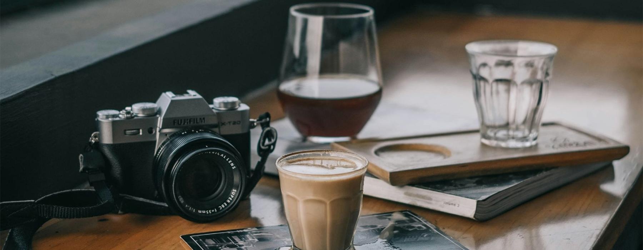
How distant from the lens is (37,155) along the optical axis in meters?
0.82

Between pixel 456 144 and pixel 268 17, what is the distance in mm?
602

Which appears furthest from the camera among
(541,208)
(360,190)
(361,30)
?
(361,30)

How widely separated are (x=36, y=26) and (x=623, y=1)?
1.68 meters

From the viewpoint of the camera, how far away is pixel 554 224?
2.51 ft

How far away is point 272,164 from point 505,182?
0.29 meters

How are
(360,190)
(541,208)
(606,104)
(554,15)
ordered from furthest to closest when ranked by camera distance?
(554,15) > (606,104) > (541,208) > (360,190)

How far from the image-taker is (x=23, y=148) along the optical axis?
801 millimetres

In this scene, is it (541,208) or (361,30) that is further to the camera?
(361,30)

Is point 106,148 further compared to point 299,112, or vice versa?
point 299,112

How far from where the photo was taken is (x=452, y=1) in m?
2.25

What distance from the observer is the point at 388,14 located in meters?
2.08

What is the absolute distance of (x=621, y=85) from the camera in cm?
141

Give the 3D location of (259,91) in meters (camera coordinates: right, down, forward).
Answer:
(-0.12, -0.06, 1.36)

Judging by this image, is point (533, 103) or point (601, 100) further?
point (601, 100)

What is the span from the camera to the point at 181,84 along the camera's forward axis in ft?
3.62

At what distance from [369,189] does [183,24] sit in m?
0.46

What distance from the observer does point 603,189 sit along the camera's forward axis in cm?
87

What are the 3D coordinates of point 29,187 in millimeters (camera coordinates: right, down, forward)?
(-341, 73, 823)

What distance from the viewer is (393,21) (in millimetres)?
2049

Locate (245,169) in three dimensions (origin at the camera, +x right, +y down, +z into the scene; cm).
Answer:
(-9, 5, 79)

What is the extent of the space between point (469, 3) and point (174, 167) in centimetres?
168

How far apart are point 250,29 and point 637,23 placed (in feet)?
4.27
